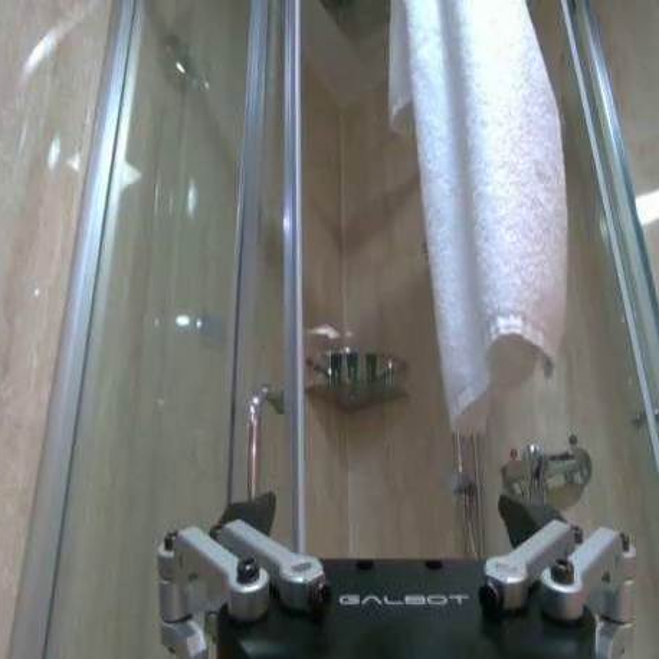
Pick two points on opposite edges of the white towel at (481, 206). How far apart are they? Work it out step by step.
True size: about 14.6 cm
Edge pixels: (425, 218), (565, 190)
Apparent size = sqrt((565 - 425)^2 + (218 - 190)^2) = 143 px
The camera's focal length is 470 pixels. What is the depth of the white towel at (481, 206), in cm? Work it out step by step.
Distance from the camera = focal length * true size / apparent size = 470 * 14.6 / 143 = 48.0 cm
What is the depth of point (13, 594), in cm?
65.1
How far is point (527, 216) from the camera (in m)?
0.40
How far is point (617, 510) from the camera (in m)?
1.02
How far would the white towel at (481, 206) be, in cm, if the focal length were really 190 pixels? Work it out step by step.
Distance from the camera = focal length * true size / apparent size = 190 * 14.6 / 143 = 19.4 cm
